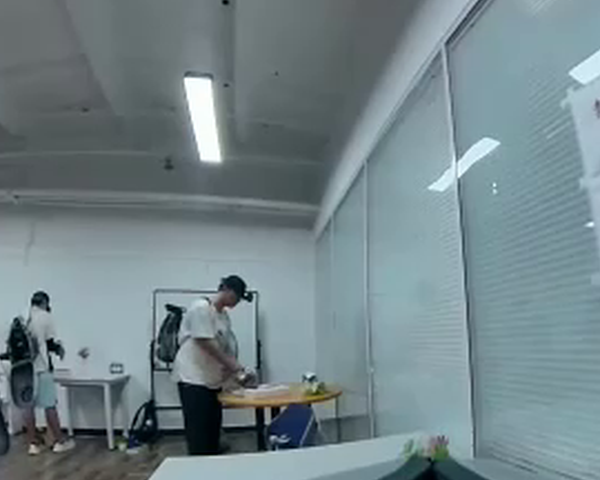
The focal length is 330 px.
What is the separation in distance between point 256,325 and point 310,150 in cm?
234.6

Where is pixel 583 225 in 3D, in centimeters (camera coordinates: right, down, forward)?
(59.9, -5.5, 55.9)

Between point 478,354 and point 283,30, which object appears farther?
point 283,30

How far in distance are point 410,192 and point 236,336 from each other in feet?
10.029

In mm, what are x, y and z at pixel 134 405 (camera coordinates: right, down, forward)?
(-2093, 1850, 3871)

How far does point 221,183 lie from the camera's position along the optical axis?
459.1 cm

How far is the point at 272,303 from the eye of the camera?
4.340 meters

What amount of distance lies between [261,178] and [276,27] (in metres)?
2.088

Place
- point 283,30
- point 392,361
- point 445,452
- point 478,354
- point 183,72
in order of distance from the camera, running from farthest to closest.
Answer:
point 183,72, point 283,30, point 392,361, point 478,354, point 445,452

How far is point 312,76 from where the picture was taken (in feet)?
11.069

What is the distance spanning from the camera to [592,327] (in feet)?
1.638

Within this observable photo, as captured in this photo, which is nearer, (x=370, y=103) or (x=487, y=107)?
(x=487, y=107)

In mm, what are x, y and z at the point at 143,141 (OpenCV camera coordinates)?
(-2095, -1301, 4640)

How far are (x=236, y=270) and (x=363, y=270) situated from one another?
2535mm

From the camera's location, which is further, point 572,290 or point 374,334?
point 374,334

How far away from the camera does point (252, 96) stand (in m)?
3.745

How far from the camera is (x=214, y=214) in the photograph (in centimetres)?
467.5

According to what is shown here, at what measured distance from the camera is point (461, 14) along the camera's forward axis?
118.0cm

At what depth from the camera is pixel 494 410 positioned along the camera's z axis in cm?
77.8

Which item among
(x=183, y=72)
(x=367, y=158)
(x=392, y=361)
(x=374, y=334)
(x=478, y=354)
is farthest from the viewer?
(x=183, y=72)

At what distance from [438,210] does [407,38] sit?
3.973 feet

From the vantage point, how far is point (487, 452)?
773 millimetres

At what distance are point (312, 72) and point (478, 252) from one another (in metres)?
2.946
